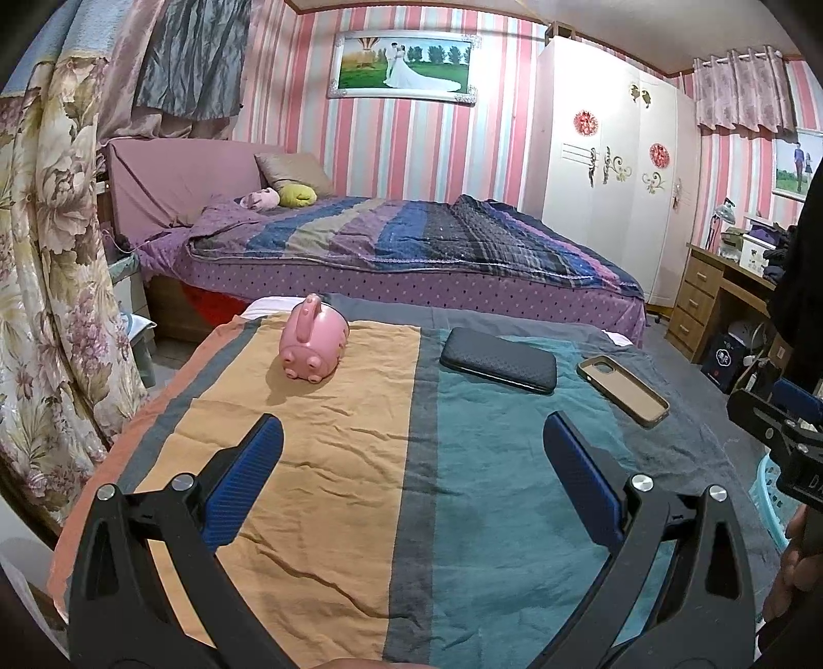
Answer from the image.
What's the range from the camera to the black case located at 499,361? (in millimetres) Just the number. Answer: 395
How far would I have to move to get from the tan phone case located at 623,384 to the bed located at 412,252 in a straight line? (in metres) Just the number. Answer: 0.741
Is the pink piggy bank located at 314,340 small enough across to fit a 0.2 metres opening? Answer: yes
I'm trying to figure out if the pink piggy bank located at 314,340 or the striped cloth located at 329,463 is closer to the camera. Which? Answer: striped cloth
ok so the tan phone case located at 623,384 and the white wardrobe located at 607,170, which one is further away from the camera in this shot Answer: white wardrobe
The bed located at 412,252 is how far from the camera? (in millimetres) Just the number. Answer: 977
